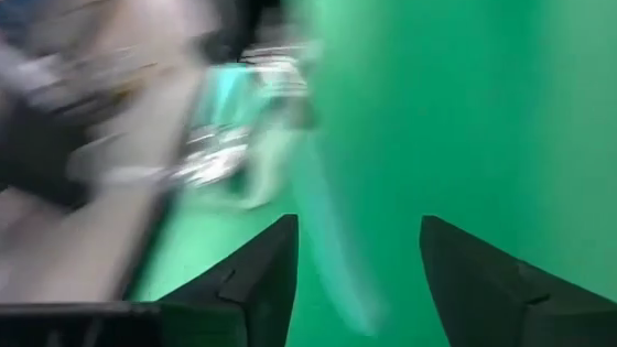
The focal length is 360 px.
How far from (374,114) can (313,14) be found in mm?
214

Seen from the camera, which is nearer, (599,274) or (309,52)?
(599,274)

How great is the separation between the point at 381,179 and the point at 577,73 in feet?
0.573

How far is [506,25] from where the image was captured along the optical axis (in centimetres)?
31.7

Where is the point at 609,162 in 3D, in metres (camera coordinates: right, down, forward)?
(0.200, -0.007, 0.224)

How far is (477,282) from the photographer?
0.072 meters

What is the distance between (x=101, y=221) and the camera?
82.37 inches

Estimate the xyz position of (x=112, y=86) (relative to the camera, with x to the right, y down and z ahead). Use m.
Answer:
(-1.551, -0.694, 2.895)

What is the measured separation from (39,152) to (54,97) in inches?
21.32

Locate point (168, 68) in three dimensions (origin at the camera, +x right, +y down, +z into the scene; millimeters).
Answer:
(-1026, -769, 2653)

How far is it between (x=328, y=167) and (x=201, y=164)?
0.532ft

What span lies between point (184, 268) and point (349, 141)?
0.701 feet

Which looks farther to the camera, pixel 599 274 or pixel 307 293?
pixel 307 293

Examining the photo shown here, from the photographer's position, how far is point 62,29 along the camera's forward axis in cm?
319.8

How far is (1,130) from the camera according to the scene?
74.31 inches

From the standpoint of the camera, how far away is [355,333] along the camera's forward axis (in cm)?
25.7

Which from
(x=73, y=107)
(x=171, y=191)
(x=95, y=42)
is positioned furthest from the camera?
(x=95, y=42)

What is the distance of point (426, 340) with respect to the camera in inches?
9.13

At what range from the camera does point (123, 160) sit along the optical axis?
2313mm

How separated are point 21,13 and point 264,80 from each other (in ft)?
11.317

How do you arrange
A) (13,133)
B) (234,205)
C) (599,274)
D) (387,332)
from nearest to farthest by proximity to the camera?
(599,274), (387,332), (234,205), (13,133)

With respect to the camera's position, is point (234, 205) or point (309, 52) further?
point (309, 52)

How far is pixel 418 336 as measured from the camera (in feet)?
0.774
